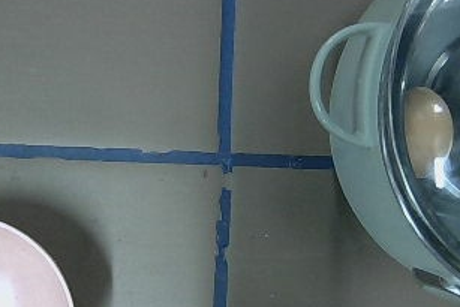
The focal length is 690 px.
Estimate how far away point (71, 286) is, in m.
0.525
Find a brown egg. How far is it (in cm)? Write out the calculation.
Location: (429, 125)
Opposite edges: (429, 89), (429, 174)
Span in pixels = 174 − 89 = 85 px
Physical span ≈ 5.5 cm
Depth = focal length × physical span / span in pixels = 690 × 5.5 / 85 = 44.6 cm
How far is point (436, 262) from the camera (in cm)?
39.9
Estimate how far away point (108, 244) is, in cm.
52.3
